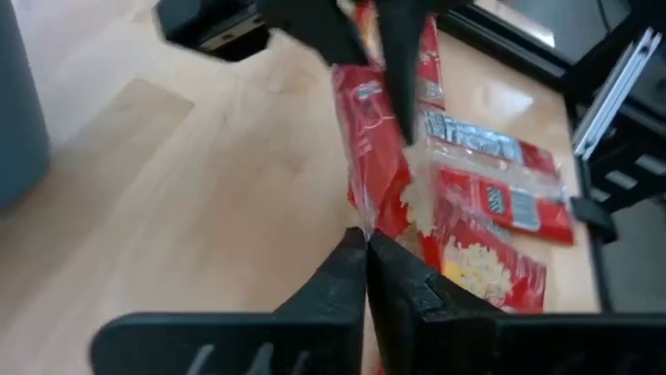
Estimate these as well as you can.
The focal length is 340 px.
How far is the surface at (x=174, y=148) from me, looking through this camera? -> 23.1 cm.
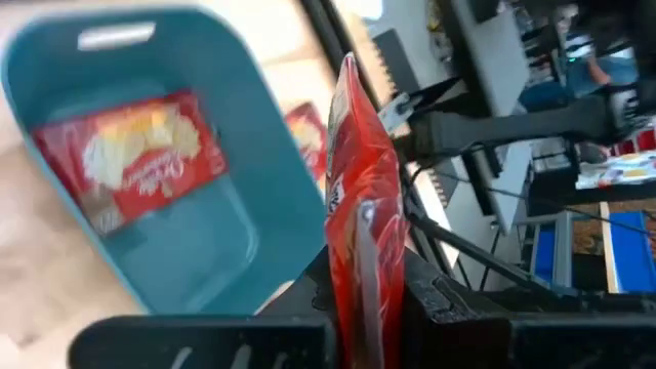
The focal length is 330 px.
How far is the surface at (x=161, y=113) from me, looking through this camera? -> 33.7 cm.
